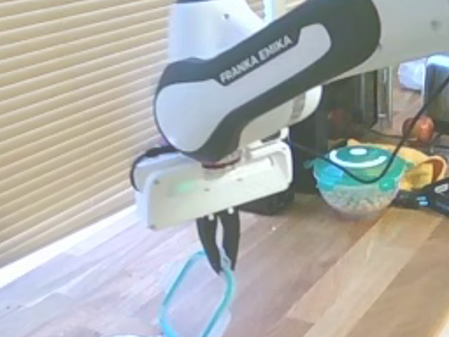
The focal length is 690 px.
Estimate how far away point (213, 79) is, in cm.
59.2
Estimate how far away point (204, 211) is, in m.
0.826
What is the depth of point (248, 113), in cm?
58.7
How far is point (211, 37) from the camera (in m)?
0.702
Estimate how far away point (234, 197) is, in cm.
84.1
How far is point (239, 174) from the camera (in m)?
0.833
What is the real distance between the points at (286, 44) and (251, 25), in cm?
16.7
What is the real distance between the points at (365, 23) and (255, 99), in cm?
11.8
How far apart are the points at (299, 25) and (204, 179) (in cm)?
31.5
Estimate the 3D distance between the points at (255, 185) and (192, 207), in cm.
8.7
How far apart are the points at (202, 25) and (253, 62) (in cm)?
16.2
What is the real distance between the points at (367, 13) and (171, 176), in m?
0.345
